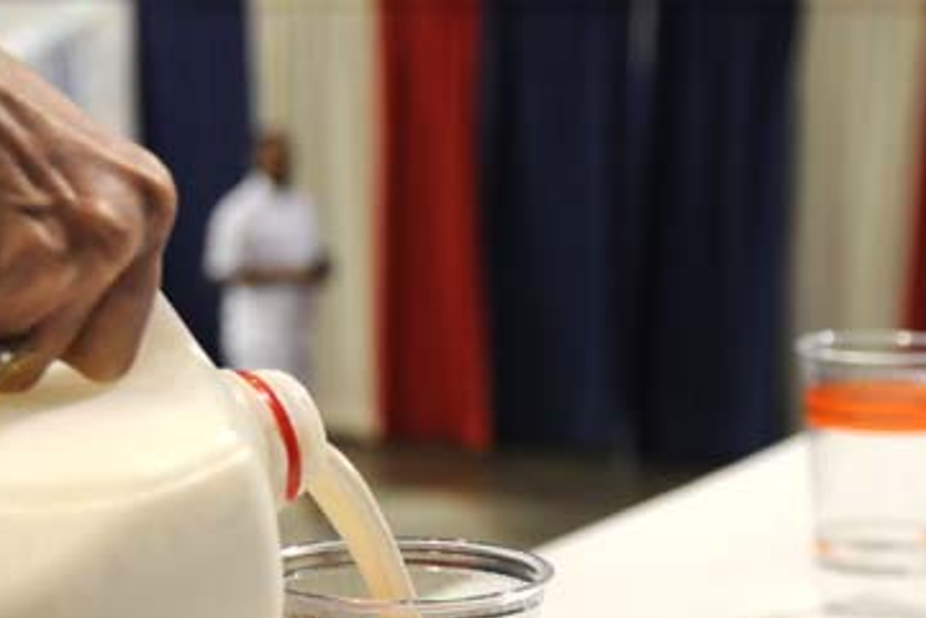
Can you tell how far pixel (234, 593) is from the camera? A rough figure will do. Answer: about 935 millimeters
In the actual world, pixel (139, 211) is how far from the cup rim at (419, 555)? A rough figure will do. Answer: about 204 millimeters
What's the range from the camera to pixel (21, 509)? A rough figure will do. Answer: about 886 millimeters
What is the depth value of pixel (139, 211)? A rough figure will do. Answer: about 920 millimeters
So is pixel (142, 316) further from the camera than 500 millimeters, would you say? Reply YES or NO. Answer: YES
the depth at the cup rim at (419, 555)? A rough figure will do. Answer: about 1079 millimeters
how far is pixel (142, 316) from pixel (21, 509) in real life
A rough figure will do. Answer: about 80 millimeters
